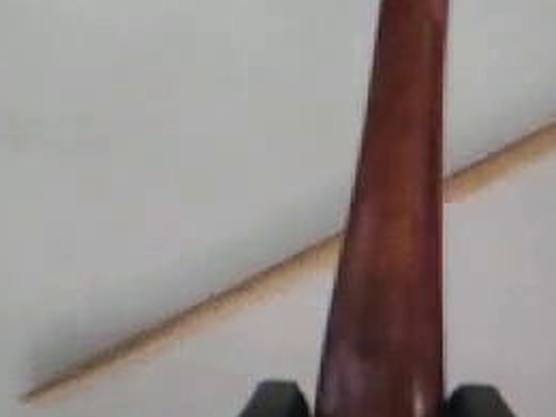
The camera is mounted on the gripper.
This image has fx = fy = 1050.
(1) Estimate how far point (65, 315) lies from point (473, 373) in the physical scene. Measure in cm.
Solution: 11.6 cm.
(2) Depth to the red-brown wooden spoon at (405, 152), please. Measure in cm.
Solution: 11.2 cm.
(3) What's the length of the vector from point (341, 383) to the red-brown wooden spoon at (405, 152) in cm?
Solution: 2.5 cm.
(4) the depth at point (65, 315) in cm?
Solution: 29.7 cm.
